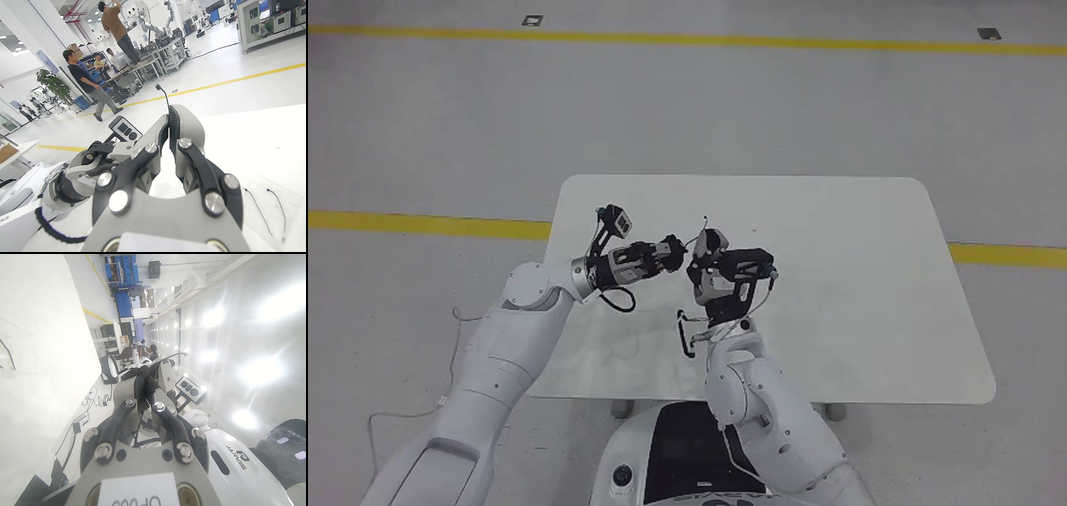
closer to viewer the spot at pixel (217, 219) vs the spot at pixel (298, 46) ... The spot at pixel (217, 219).
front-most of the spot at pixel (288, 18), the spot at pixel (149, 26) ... The spot at pixel (288, 18).
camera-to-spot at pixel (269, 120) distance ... 0.39 meters.
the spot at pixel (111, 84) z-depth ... 3.71 meters.
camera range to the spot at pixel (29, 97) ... 5.56 meters.
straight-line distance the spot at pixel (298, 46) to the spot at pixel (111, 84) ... 4.10 meters.
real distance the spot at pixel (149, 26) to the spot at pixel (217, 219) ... 3.86 meters.
